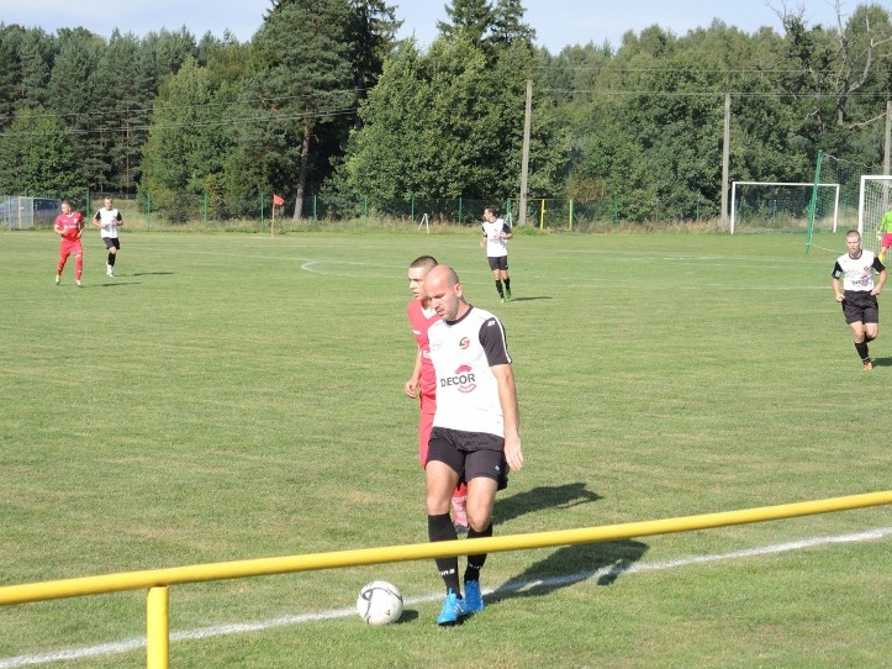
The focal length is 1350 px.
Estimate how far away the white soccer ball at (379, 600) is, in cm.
678.9
